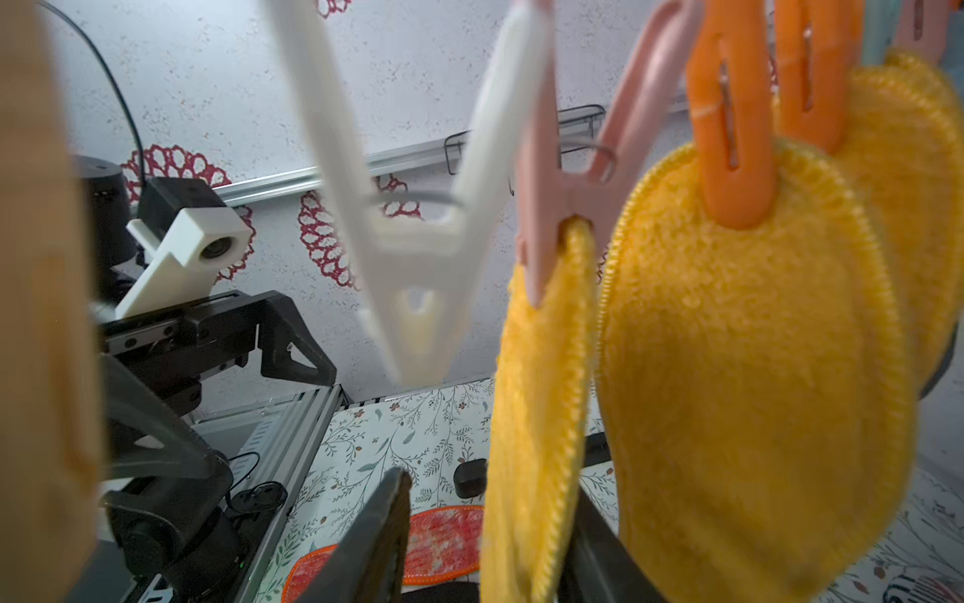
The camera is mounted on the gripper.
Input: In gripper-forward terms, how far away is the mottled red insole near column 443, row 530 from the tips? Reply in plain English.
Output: Looking down the gripper's axis, the fingertips are behind the mottled red insole near column 443, row 530 by 16.2 centimeters.
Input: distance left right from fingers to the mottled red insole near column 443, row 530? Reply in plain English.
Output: The left/right gap between the gripper fingers and the mottled red insole near column 443, row 530 measures 4.0 centimeters to the left.
